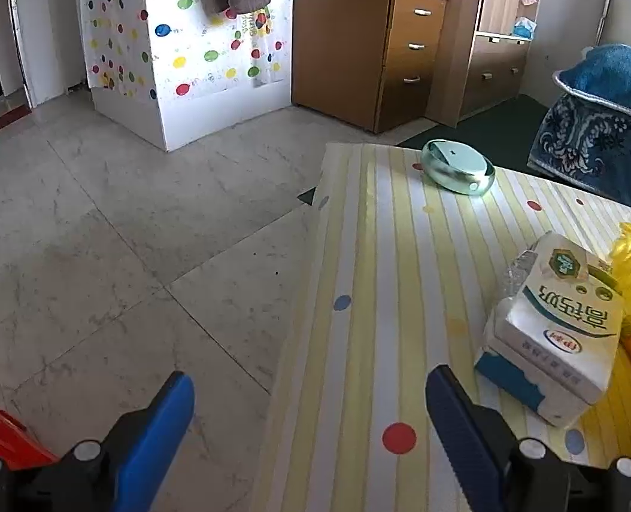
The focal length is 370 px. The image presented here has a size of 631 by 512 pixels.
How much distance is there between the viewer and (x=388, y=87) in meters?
1.214

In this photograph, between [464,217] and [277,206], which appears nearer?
[464,217]

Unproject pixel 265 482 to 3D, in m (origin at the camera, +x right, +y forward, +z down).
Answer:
(-0.023, 0.150, 0.107)

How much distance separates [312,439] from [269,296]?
2.001ft

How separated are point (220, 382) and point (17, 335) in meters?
0.513

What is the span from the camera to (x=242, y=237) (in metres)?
0.884

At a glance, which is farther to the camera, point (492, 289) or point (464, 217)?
point (464, 217)

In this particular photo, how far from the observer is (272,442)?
0.166 meters

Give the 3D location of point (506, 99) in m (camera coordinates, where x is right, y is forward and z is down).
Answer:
(1.106, 1.810, -0.931)

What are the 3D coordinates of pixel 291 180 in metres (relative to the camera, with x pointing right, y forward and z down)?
(-0.071, 1.078, -0.223)

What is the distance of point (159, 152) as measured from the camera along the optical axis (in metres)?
1.194

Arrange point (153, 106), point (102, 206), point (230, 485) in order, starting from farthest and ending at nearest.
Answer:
point (153, 106) > point (102, 206) > point (230, 485)

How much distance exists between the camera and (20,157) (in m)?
1.268

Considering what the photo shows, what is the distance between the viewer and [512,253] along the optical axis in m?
0.239

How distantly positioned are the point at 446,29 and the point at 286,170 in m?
0.905

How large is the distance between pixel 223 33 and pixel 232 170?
0.500 m

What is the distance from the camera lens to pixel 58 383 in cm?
55.9

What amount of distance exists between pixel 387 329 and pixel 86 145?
156.9cm

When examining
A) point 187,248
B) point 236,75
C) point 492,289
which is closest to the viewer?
point 492,289

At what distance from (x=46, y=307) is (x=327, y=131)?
1.098m

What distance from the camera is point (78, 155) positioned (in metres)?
1.220

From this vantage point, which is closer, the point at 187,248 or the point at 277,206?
the point at 187,248

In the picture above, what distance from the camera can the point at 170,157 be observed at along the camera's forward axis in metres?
1.170
